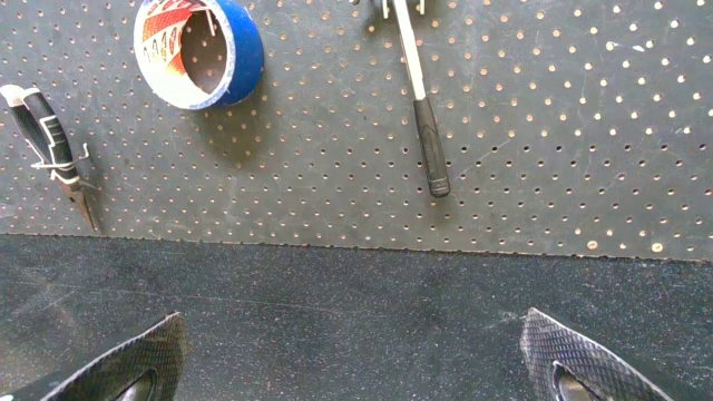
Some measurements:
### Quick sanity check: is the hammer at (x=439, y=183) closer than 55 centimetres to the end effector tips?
Yes

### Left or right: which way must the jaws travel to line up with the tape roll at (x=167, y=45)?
Going by the photo, left.

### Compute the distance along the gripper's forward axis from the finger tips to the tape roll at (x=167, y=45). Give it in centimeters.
Roughly 26.3 centimetres ahead of the tips.

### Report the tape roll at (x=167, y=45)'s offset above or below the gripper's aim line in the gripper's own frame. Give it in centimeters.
4.7 centimetres up in the tool frame.

